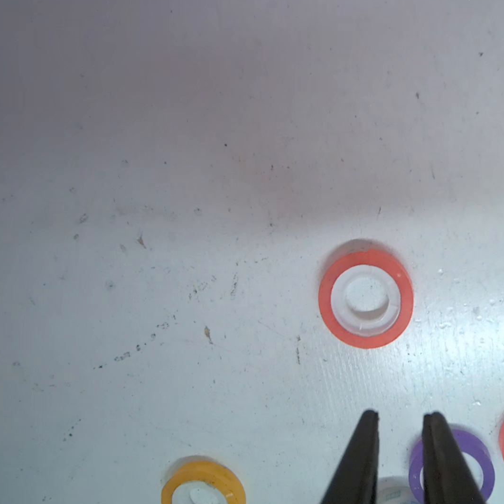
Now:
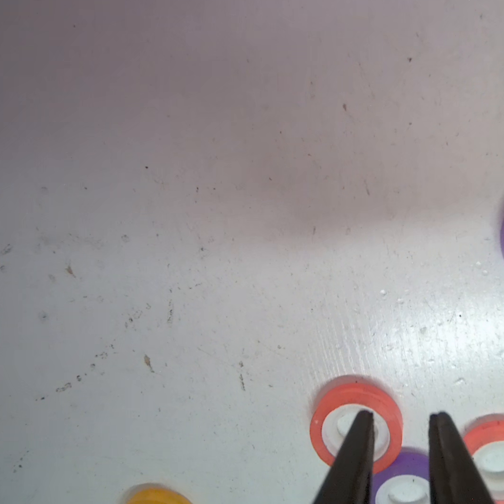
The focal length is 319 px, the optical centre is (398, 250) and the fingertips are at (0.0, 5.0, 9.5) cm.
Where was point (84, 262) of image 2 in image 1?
[155, 233]
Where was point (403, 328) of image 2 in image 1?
[457, 307]
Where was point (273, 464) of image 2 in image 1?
[320, 439]
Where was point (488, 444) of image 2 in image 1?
out of view
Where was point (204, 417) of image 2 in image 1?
[257, 390]
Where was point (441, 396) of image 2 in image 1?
[489, 374]
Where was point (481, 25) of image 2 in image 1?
out of view
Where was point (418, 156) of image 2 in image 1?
[483, 144]
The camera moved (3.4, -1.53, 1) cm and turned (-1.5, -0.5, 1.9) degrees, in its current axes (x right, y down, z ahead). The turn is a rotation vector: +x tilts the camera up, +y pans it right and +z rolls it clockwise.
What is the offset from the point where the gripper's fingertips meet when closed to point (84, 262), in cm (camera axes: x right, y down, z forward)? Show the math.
Same point in image 1: (155, 233)
Lens distortion: small
Without the rotation = (155, 233) rotated by (1.5, 0.5, -1.9) degrees = (158, 233)
Disparity in x = 158 − 84 = 74 px
Pixels from centre = 158 − 398 = -240 px
Depth = (focal length × move right − pixels from centre × move ahead) / disparity = (319 × 3.4 − (-240) × 1) / 74 = (1084.6 − (-240)) / 74 = 1324.6 / 74 = 17.9 cm
Right of the camera = (x − centre x) × depth / focal length = (84 − 398) × 17.9 / 319 = -17.6 cm
Down from the camera = (y − centre y) × depth / focal length = (262 − 250) × 17.9 / 319 = 0.7 cm
Offset = (right, down, depth) − fingertips = (-17.6, 0.7, 17.9) − (0.0, 5.0, 9.5) = (-17.6, -4.3, 8.4) cm
If I closed now, would that point be between the fingertips? no
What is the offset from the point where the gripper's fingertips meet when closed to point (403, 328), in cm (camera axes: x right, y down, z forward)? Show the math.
Same point in image 1: (457, 307)
Lens distortion: small
Without the rotation = (457, 307) rotated by (1.5, 0.5, -1.9) degrees = (461, 296)
Disparity in x = 461 − 403 = 58 px
Pixels from centre = 461 − 398 = 63 px
Depth = (focal length × move right − pixels from centre × move ahead) / disparity = (319 × 3.4 − 63 × 1) / 58 = (1084.6 − 63) / 58 = 1021.6 / 58 = 17.6 cm
Right of the camera ≈ 0.3 cm
Down from the camera ≈ 4.0 cm
Offset = (right, down, depth) − fingertips = (0.3, 4.0, 17.6) − (0.0, 5.0, 9.5) = (0.3, -1.0, 8.1) cm
If I closed now, would that point be between the fingertips? no
